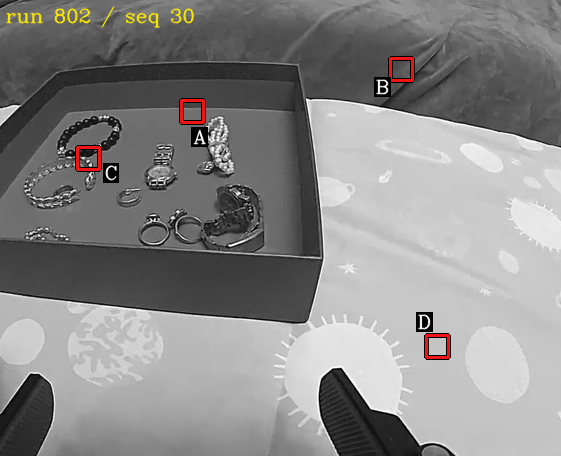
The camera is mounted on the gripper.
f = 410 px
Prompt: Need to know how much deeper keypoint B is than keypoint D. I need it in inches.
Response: 21.7 in

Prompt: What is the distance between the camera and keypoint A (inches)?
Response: 14.6 in

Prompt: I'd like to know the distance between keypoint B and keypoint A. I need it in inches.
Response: 21.7 in

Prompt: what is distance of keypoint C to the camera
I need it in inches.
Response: 11.5 in

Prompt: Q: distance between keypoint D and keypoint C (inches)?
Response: 11.0 in

